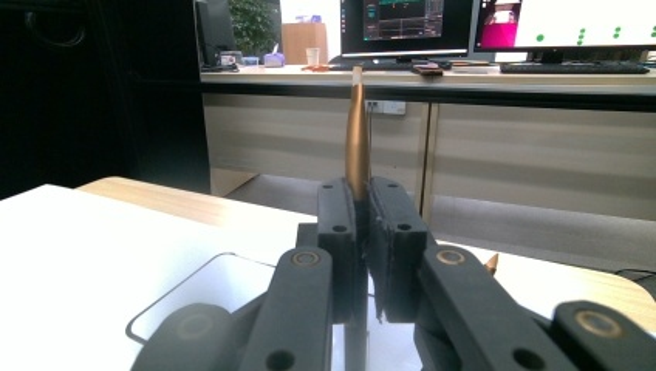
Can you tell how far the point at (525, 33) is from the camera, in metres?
1.358 m

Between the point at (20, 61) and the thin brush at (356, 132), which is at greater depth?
the point at (20, 61)

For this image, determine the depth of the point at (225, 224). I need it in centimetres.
44.9 cm

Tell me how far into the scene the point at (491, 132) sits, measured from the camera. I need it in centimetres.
127.6 cm

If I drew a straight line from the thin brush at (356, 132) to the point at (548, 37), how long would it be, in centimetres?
159.2 cm

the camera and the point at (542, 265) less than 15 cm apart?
no

